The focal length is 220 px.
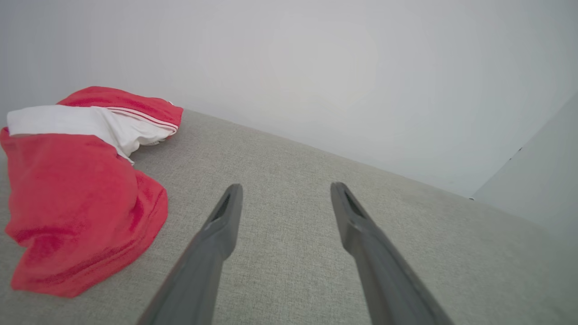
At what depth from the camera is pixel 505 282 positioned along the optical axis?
264 mm

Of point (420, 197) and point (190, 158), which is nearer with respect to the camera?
point (190, 158)

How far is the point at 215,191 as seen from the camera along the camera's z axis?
0.263 metres

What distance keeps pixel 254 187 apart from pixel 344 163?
18.7 centimetres

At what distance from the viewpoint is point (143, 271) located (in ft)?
0.586

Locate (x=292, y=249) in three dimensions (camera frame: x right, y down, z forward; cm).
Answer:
(0.5, 9.7, 22.8)

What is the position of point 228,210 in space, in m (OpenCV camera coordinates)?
(-0.023, 0.021, 0.086)

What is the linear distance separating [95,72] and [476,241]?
83.5cm

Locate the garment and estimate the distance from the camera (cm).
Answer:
(77, 194), 16.8 cm

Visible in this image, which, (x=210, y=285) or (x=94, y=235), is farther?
(x=94, y=235)

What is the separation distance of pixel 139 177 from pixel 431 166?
71.5cm

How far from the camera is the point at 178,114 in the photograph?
1.030 feet

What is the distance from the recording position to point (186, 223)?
22.1 centimetres

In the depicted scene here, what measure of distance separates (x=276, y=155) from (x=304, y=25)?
0.291 metres

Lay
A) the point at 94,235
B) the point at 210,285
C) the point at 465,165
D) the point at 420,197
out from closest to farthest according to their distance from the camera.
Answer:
the point at 210,285 → the point at 94,235 → the point at 420,197 → the point at 465,165

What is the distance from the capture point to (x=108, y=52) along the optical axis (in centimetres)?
48.6

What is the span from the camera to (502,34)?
1.478ft

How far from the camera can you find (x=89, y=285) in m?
0.158
